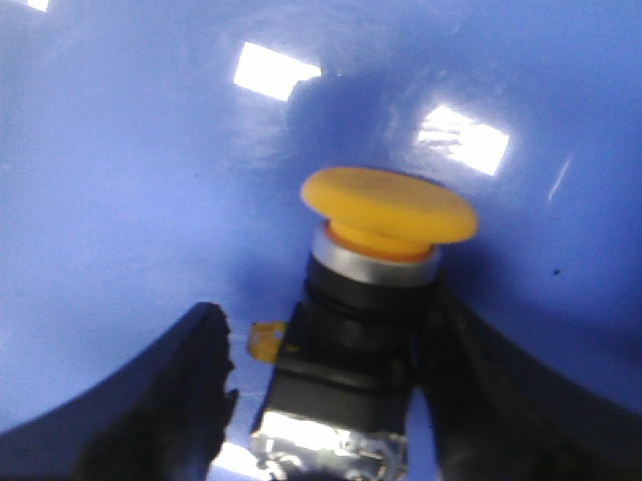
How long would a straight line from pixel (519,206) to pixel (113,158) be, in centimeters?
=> around 11 cm
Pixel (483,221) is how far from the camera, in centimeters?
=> around 13 cm
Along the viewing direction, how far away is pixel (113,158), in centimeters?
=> around 13 cm
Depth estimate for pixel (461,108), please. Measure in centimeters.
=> around 12 cm
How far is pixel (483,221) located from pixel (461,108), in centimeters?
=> around 3 cm
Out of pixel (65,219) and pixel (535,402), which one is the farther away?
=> pixel (65,219)
